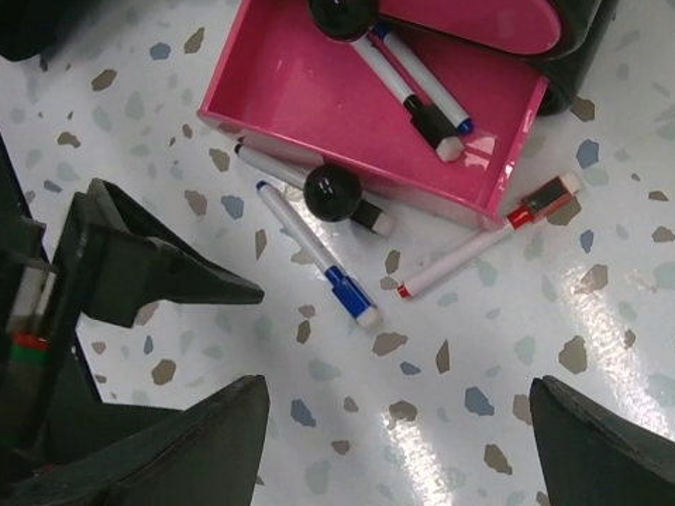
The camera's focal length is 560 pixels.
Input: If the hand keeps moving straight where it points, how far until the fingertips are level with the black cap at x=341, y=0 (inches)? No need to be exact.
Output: 6
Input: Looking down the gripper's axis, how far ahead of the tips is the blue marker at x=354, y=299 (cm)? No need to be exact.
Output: 13
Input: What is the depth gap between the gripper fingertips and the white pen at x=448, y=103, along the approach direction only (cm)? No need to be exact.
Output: 19
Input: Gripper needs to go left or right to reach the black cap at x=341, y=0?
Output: left
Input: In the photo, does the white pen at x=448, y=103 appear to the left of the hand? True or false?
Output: False.
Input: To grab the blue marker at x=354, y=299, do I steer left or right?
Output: left
